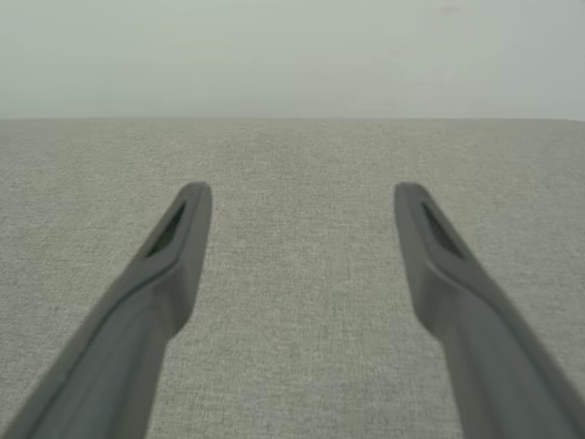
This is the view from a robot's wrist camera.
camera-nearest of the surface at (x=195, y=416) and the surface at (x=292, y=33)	the surface at (x=195, y=416)
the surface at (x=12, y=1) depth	59.3 centimeters
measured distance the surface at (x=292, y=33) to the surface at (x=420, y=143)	27.6 centimeters
